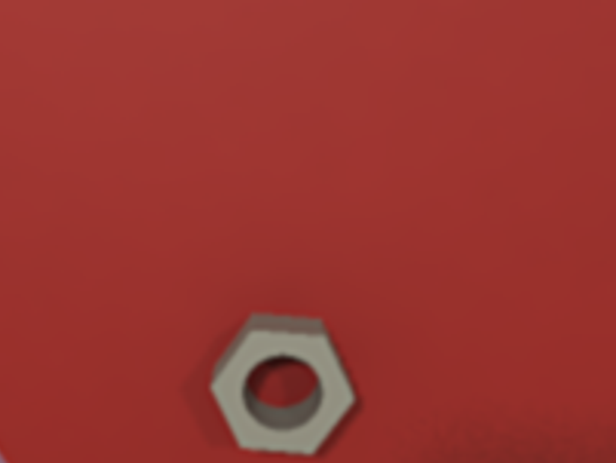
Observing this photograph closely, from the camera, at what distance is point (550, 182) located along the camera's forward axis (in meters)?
0.295

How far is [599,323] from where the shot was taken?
11.94 inches

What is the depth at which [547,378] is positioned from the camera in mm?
306

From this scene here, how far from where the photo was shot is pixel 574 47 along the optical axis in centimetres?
28.8

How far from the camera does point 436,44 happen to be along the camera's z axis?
11.28 inches

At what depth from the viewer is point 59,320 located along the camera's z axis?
296mm

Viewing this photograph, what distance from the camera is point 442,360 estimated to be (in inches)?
11.94
